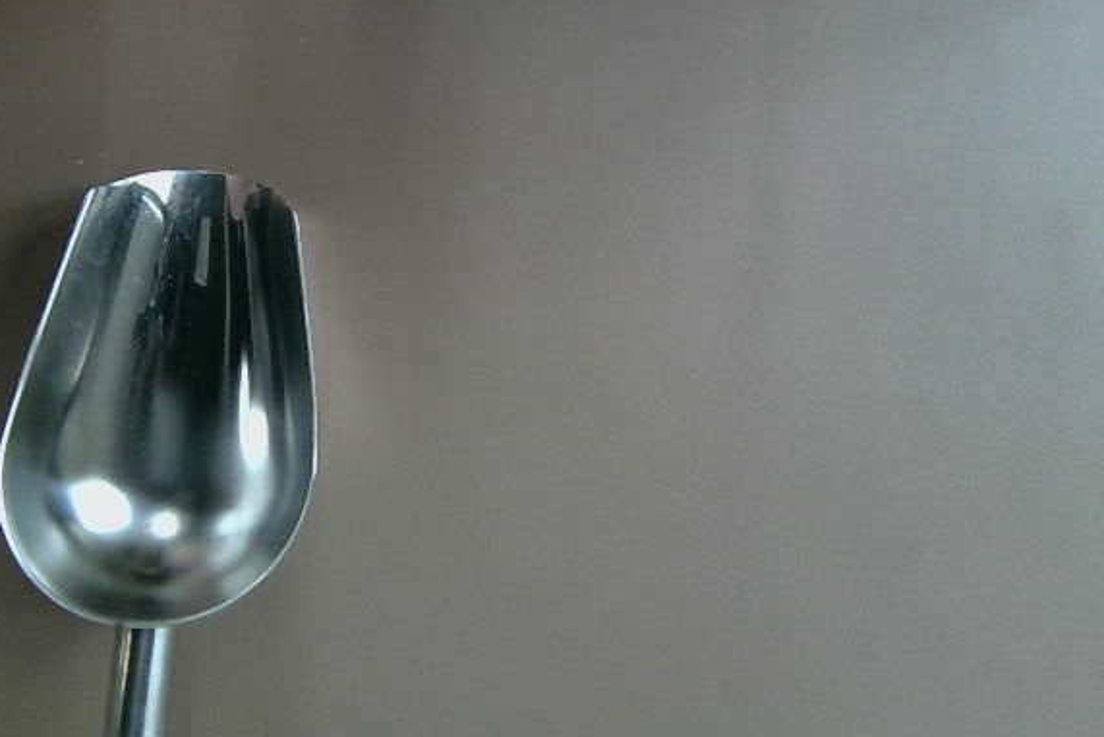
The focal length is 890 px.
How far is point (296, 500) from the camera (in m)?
0.291
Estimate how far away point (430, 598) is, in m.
0.327
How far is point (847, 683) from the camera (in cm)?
34.1
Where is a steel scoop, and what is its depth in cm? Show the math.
Position in the image: (155, 426)
Endpoints: (108, 624), (241, 181)
Size in the image = √((241 - 108)² + (624 - 181)²) = 463 px
Real size ≈ 14.8 cm
Distance from the camera = focal length × real size / size in the image = 890 × 14.8 / 463 = 28.4 cm
